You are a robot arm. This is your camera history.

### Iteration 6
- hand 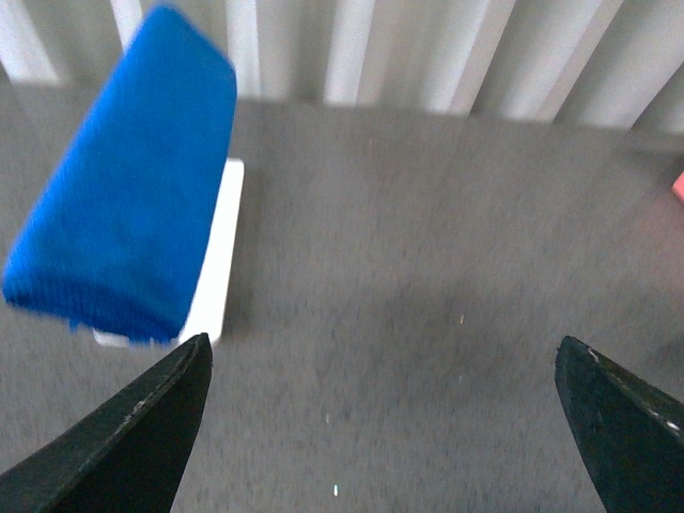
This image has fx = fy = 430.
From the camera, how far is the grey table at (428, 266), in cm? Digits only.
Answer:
45.6

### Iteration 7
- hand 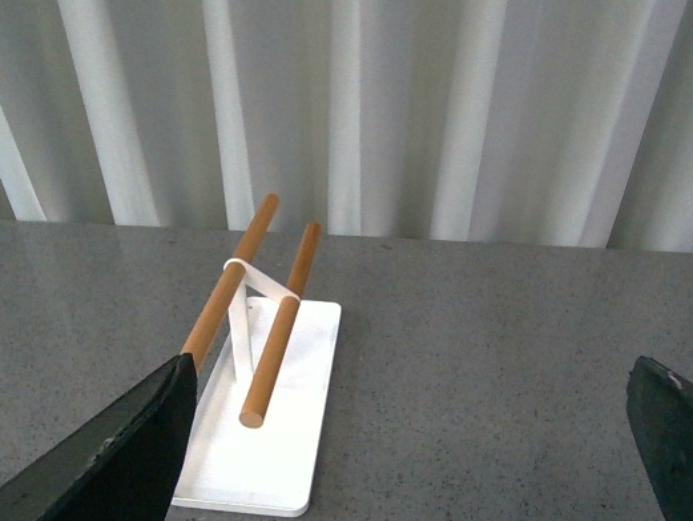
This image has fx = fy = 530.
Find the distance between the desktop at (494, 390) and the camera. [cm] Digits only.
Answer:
47.6
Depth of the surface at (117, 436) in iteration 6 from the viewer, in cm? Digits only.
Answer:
6.7
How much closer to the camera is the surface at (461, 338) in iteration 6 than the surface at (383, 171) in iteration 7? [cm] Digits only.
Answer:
26.7
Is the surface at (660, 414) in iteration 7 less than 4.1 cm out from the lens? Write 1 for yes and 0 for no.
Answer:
0
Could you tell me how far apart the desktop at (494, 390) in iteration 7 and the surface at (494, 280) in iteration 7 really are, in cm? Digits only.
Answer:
19.3
